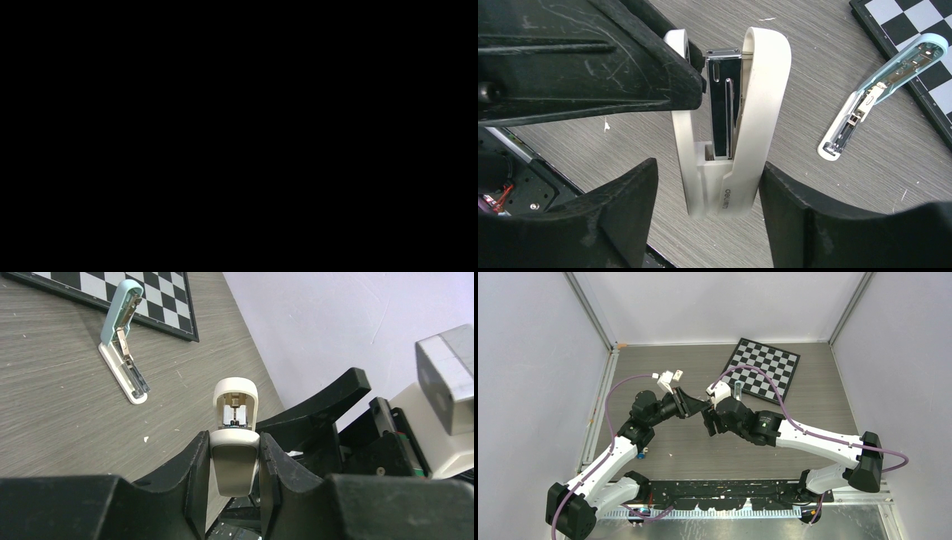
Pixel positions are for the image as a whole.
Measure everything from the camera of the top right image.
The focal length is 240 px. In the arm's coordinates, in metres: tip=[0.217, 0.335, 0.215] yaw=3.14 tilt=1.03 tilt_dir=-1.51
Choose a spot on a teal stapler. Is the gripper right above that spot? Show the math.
Teal stapler: at (869, 100)
Going straight down, the gripper lands at: (707, 166)
Offset right in the image ≈ 0.185 m
Offset up in the image ≈ 0.085 m
Image right, in the arm's axes = (cos(yaw), sin(yaw)) = (cos(3.14), sin(3.14)) = (-1.000, 0.002)
Image up, in the arm's axes = (-sin(yaw), cos(yaw)) = (-0.002, -1.000)
Move = offset right · image right + offset up · image up = 0.185 · (-1.000, 0.002) + 0.085 · (-0.002, -1.000) = (-0.185, -0.085) m
New position = tip + move = (0.217, 0.335) + (-0.185, -0.085) = (0.032, 0.250) m
Length of the move = √((-0.185)² + (-0.085)²) = 0.204 m
Lined up (within 0.02 m)? 0.204 ≥ 0.02, so no
